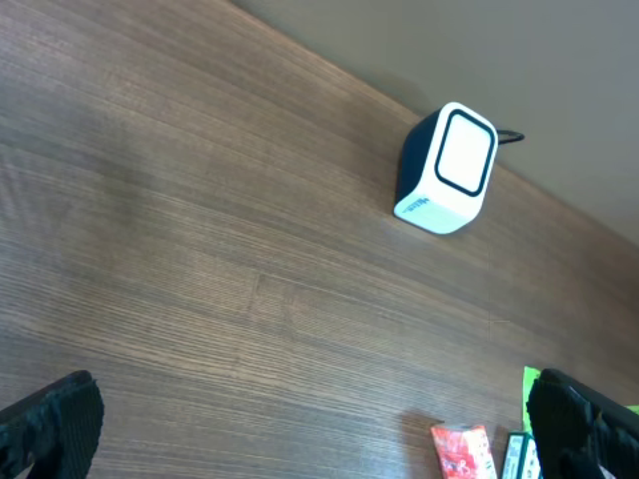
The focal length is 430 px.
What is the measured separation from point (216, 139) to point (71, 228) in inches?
6.00

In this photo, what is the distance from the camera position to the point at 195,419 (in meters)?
0.33

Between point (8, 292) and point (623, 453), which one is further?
point (8, 292)

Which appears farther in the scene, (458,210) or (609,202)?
(609,202)

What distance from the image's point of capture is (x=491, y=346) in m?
0.52

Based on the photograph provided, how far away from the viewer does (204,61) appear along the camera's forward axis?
1.415ft

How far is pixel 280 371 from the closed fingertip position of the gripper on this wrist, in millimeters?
295

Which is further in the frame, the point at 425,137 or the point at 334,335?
the point at 425,137

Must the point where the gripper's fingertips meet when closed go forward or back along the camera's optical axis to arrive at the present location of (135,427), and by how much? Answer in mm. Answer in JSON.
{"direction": "forward", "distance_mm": 214}

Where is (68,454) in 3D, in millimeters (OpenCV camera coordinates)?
(-49, 42, 83)

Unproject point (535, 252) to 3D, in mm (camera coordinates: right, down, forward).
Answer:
(309, 18, 616)

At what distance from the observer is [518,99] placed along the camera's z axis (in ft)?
1.73

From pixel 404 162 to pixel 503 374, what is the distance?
279 millimetres

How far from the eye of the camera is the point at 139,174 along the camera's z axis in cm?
36.5

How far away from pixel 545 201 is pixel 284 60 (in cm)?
45.1

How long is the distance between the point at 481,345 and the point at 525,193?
264 mm

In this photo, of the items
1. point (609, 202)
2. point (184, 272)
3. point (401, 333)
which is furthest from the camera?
point (609, 202)

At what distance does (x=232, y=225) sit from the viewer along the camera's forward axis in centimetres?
39.5

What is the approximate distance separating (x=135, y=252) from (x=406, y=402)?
0.965 feet

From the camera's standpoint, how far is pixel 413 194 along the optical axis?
0.46 metres

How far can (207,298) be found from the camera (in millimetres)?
364

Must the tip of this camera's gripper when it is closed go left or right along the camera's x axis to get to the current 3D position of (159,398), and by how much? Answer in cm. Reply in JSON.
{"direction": "left", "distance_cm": 12.0}

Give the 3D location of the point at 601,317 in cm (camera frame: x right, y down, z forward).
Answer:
(42.8, 11.8, 65.3)

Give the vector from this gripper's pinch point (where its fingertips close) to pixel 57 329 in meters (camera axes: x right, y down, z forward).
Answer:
(-0.185, 0.030, 0.209)

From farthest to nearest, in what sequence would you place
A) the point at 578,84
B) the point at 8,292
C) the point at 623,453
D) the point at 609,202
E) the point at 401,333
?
the point at 609,202 > the point at 578,84 > the point at 401,333 > the point at 8,292 > the point at 623,453

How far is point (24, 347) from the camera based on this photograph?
0.29m

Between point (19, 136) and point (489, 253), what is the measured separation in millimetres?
519
